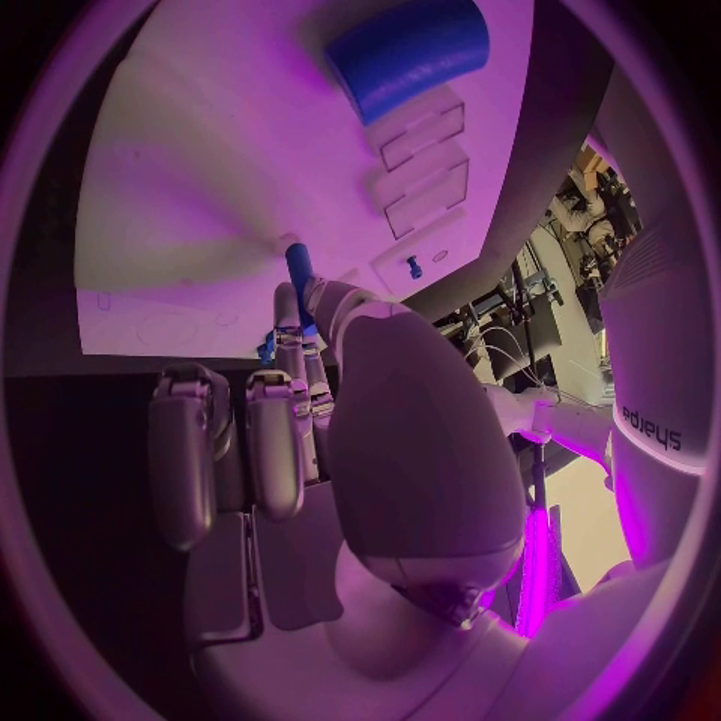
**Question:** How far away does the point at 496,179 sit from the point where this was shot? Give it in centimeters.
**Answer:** Close to 15 centimeters.

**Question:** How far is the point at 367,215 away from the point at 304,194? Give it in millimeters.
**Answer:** About 59 millimeters apart.

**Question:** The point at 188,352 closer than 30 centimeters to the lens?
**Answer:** Yes

